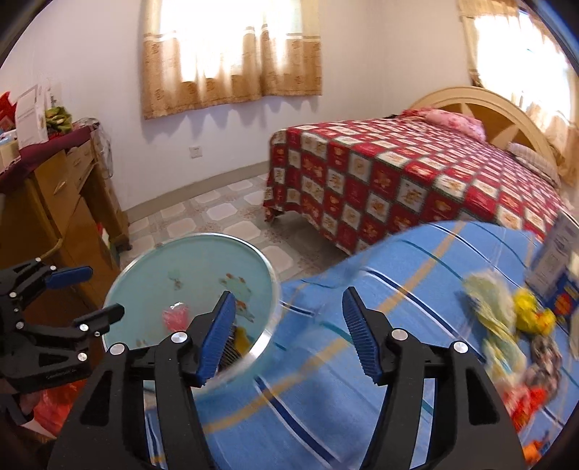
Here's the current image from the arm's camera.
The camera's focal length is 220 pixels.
<question>Depth estimate for pixel (332, 73), please. Report lengths in metres. Format: JSON</question>
<answer>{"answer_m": 1.81}</answer>
<question>Is the distance from the camera to pixel (345, 90) smaller than the distance from the camera to pixel (318, 186)? Format: JSON</question>
<answer>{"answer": false}</answer>
<question>Straight-line distance, pixel (208, 227) to pixel (318, 186)? Report lengths in metres. Format: JSON</question>
<answer>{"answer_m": 0.79}</answer>
